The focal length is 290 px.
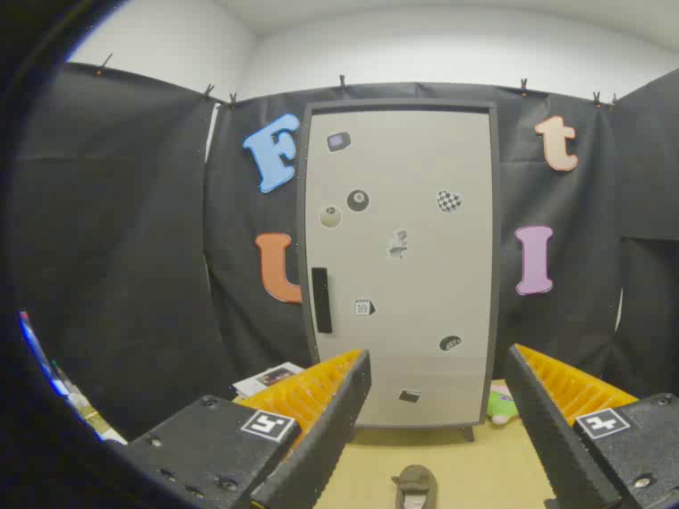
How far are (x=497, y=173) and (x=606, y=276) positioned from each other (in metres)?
0.96

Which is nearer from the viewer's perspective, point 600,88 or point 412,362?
point 412,362

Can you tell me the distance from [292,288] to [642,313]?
1504 millimetres

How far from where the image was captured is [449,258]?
50.2cm

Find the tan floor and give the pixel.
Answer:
(475,477)

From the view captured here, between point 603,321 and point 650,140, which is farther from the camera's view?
point 603,321

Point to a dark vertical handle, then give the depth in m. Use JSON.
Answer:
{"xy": [321, 300], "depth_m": 0.572}

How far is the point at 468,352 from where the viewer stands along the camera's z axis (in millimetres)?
517

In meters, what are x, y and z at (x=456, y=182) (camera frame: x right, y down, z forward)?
(0.206, -0.150, 0.483)

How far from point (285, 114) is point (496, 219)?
3.683 ft

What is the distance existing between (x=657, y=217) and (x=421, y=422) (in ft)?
3.88

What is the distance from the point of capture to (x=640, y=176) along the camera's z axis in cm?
67.0

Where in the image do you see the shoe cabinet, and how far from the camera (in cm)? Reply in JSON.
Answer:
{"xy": [401, 267], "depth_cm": 52.7}

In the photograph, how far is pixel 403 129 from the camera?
50.1 cm

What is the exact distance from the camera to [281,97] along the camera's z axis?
1.21m

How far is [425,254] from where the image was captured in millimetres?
512

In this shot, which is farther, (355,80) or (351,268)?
(355,80)

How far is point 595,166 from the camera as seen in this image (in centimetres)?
83.4

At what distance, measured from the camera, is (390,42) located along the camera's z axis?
1.10 metres

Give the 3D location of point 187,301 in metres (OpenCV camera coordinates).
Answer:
(-0.667, 0.219, 1.118)
